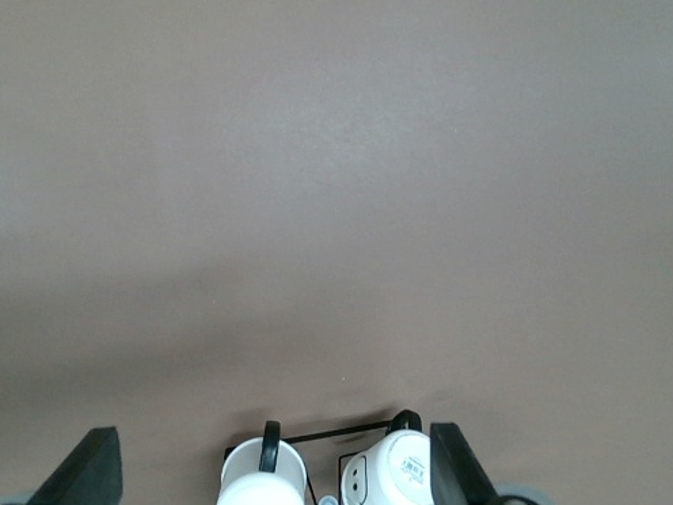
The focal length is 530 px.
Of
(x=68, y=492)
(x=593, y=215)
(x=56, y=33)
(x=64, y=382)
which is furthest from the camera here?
(x=593, y=215)

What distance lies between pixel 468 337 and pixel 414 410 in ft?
0.38

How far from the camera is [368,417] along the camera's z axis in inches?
25.98

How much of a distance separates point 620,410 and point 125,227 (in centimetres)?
66.3

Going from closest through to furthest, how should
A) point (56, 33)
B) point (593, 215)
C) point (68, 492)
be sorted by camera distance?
point (68, 492), point (56, 33), point (593, 215)

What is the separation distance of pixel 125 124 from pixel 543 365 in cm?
58.5

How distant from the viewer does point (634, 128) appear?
646 millimetres

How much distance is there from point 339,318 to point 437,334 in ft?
0.40

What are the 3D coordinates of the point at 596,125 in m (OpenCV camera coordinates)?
(0.313, -0.153, 0.641)

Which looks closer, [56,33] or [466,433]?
[56,33]

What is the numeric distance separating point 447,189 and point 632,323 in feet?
0.98

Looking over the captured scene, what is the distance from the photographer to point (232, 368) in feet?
2.08

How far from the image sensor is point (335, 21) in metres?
0.59

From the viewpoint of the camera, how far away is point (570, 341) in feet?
2.22

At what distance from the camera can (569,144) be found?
64.1cm

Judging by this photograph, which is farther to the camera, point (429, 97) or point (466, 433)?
point (466, 433)

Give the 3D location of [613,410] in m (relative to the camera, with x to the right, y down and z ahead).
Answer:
(0.358, 0.204, 0.695)

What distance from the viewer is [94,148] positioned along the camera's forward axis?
58.0 centimetres

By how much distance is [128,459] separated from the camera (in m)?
0.63

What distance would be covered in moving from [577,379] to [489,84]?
386 millimetres

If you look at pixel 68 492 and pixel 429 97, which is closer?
pixel 68 492

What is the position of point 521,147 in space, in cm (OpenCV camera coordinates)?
(22.1, -12.6, 63.5)

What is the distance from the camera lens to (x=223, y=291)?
61.9 centimetres
